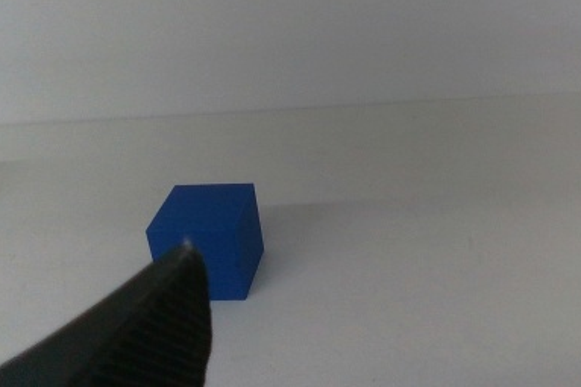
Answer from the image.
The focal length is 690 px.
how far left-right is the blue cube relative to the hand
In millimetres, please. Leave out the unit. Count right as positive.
-109
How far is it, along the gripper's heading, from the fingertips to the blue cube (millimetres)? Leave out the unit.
253
